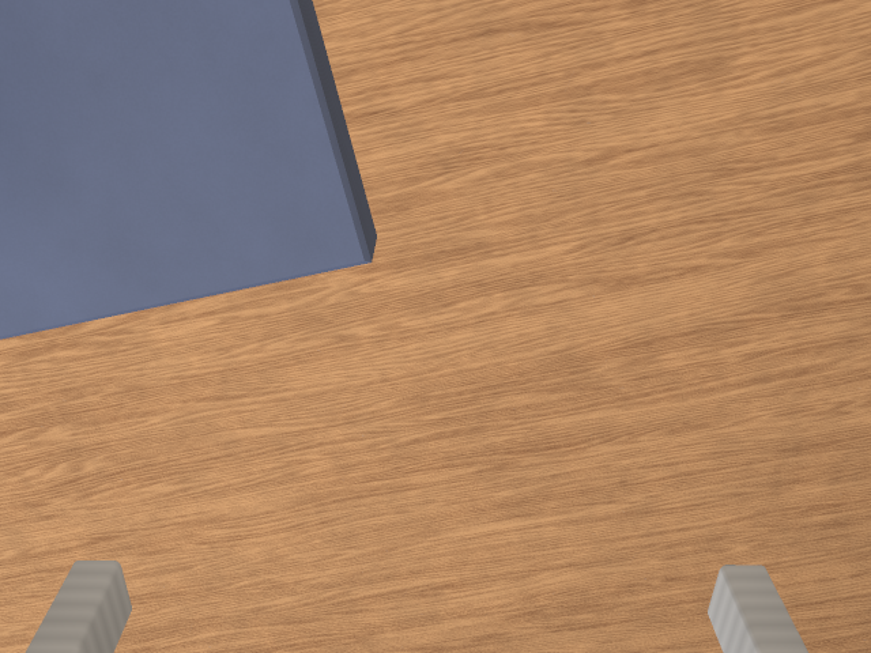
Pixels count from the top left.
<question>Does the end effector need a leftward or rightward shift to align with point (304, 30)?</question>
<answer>left</answer>
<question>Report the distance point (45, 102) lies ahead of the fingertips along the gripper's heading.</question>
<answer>roughly 15.1 cm</answer>
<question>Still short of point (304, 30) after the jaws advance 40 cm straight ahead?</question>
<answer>nope</answer>
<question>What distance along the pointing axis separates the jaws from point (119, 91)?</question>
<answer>roughly 15.0 cm</answer>
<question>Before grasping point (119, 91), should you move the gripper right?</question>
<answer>nope</answer>
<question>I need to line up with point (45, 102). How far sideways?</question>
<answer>11.8 cm left</answer>
